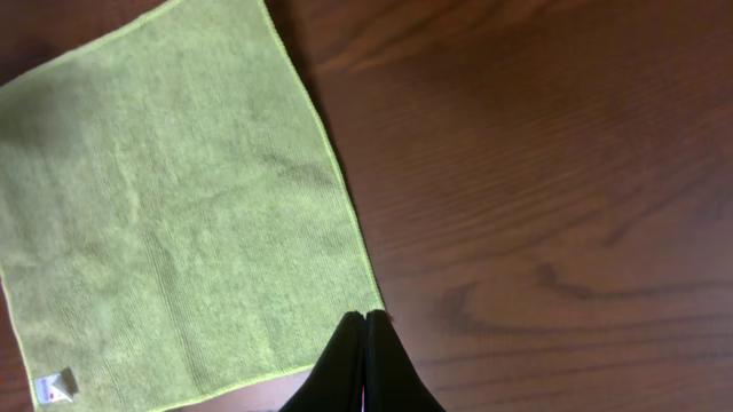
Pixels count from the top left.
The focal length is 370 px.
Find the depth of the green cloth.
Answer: The distance between the camera and the green cloth comes out to 29.7 cm.
